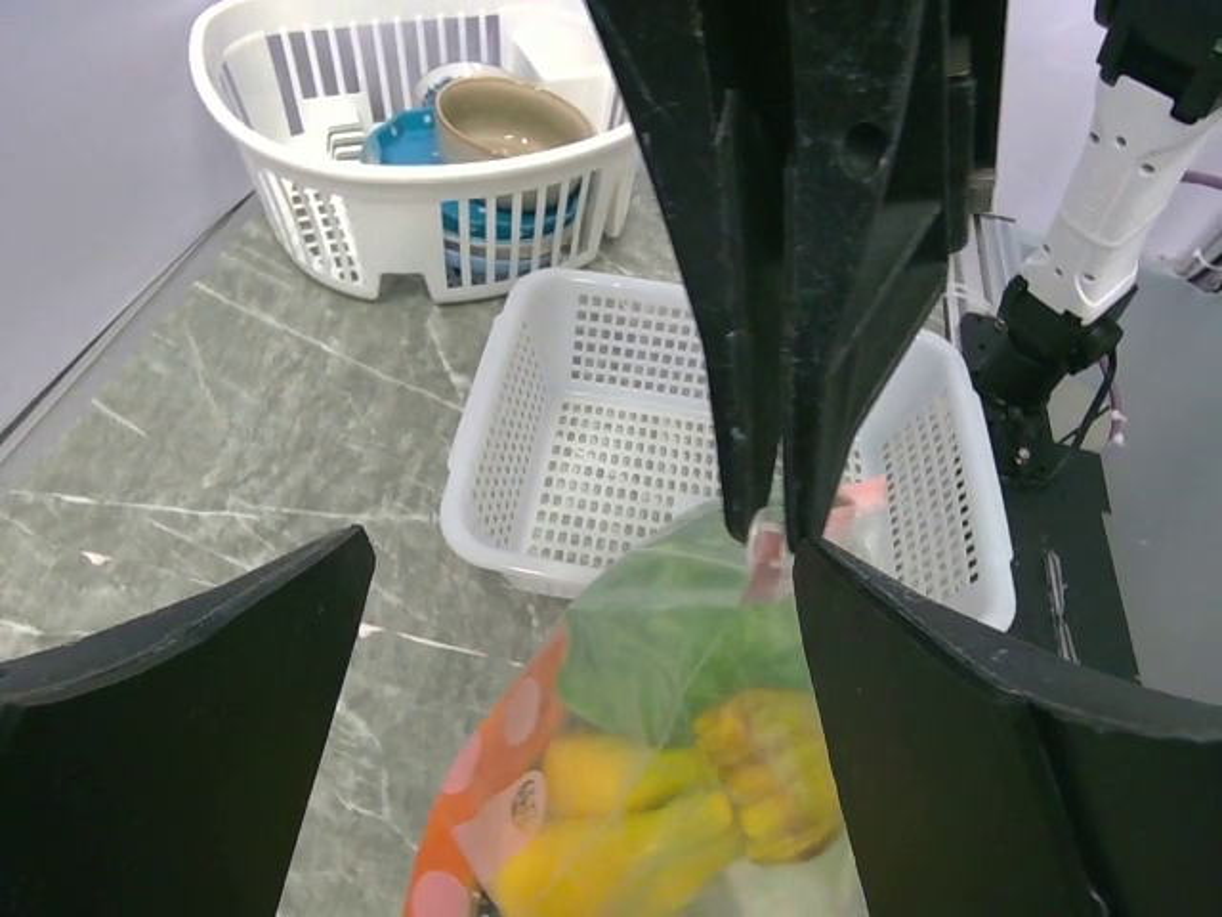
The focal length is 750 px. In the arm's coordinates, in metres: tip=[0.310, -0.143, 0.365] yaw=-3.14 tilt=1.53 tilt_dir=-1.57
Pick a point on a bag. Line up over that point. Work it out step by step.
Bag: at (646, 774)
Going straight down, the gripper lands at: (563, 864)
Offset right in the picture ≈ 0.025 m
Offset up in the picture ≈ -0.009 m, ignoring height (the point only appears above the landing spot because of the viewpoint)
Picture right, in the arm's axes = (cos(yaw), sin(yaw)) = (cos(-3.14), sin(-3.14)) = (-1.000, -0.002)
Picture up, in the arm's axes = (-sin(yaw), cos(yaw)) = (0.002, -1.000)
Move = offset right × picture right + offset up × picture up = 0.025 × (-1.000, -0.002) + (-0.009) × (0.002, -1.000) = (-0.025, 0.009) m
Goal = tip + move = (0.310, -0.143) + (-0.025, 0.009) = (0.285, -0.134) m
Length of the move = √((-0.025)² + 0.009²) = 0.027 m
Already lined up (within 0.02 m)? 0.027 ≥ 0.02, so no
